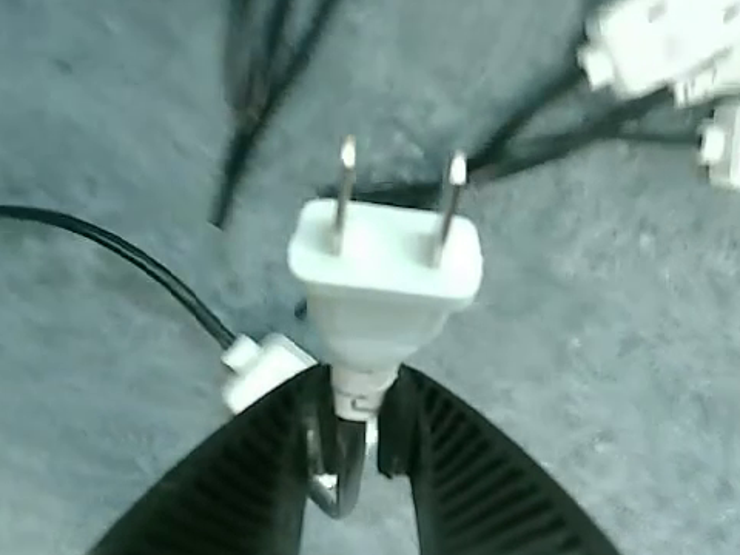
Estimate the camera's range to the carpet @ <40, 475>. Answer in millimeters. approximately 259 mm
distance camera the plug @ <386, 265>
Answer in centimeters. approximately 9.5 cm
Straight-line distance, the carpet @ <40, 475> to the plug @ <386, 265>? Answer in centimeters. approximately 21.5 cm
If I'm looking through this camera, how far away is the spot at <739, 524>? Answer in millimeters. approximately 275 mm
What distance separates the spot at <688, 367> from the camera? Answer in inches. approximately 10.3 in
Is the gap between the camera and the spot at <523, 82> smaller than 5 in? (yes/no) no
